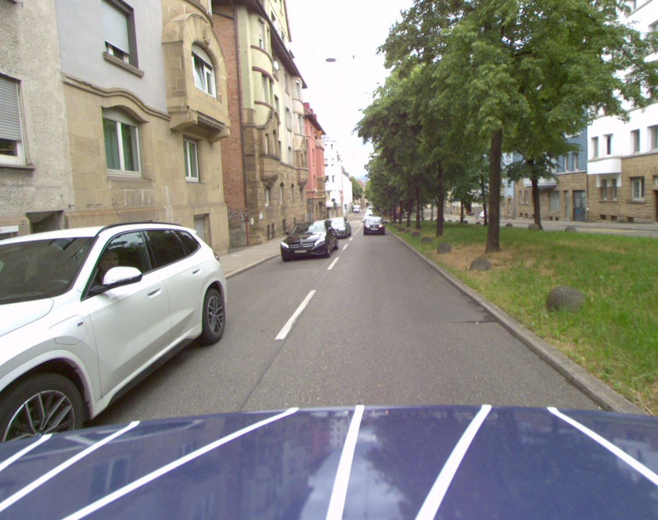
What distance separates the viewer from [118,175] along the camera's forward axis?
10.8 metres

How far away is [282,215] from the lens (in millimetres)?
28226

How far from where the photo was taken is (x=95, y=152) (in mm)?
9534

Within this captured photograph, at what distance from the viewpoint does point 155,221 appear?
39.2 feet

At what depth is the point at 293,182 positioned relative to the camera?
1276 inches

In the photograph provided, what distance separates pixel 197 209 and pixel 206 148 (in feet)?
9.35

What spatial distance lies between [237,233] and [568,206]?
28364mm

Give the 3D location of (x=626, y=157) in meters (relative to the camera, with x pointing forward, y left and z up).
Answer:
(23.53, -20.52, 6.97)

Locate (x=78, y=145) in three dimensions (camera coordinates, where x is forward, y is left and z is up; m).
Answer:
(9.00, 5.76, 2.70)

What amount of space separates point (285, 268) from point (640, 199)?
24295 millimetres

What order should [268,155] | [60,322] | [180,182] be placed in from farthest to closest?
[268,155] > [180,182] > [60,322]

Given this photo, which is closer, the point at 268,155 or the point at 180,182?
the point at 180,182

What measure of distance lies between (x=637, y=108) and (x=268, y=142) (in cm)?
2408

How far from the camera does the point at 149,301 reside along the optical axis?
3.80 meters

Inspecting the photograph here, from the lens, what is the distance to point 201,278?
493cm

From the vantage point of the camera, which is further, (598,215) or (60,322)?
(598,215)

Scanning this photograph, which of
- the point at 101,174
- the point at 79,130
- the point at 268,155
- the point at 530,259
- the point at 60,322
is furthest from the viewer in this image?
the point at 268,155

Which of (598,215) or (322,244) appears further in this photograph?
(598,215)

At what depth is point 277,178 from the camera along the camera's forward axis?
25.2m

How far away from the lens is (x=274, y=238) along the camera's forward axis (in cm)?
2619

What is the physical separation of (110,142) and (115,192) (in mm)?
1509

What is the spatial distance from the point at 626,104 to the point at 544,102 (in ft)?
78.6

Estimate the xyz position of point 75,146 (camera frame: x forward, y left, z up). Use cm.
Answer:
(891, 578, 264)
